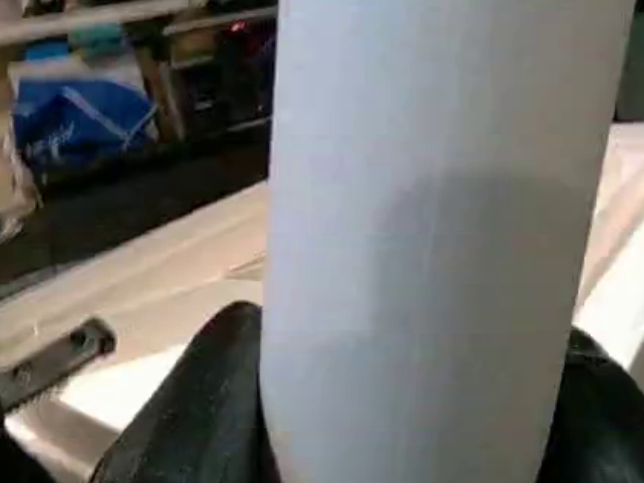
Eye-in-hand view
Q1. Estimate the distance between the camera and the leg at 445,249. I need it in cm. No need to be exact. Leave out the unit.
A1. 6

Q2. The spot at 228,379 — depth? I need it in cm. No need to be exact. Leave out the unit.
A2. 8

Q3. The spot at 184,257 and the spot at 490,445: which one is nearer to the camera?
A3. spot at 490,445

Q4. Along the viewing direction, how far away is the spot at 312,416? I need it in cm. No need to be exact. Leave out the unit.
A4. 7

Q5. Please compute the straight-line distance between the spot at 302,42 and the spot at 248,463. I need it in cm. No need to be exact. Leave out the unit.
A5. 5

Q6. depth of the spot at 424,363
I need it in cm. No need to be exact. Leave out the unit.
A6. 6

Q7. The spot at 302,42 is less than 10 cm from camera, true? (yes/no)
A7. Yes.

Q8. So how far away from us is the spot at 248,463 in this picture? I need it in cm. No need to be exact. Leave out the unit.
A8. 7

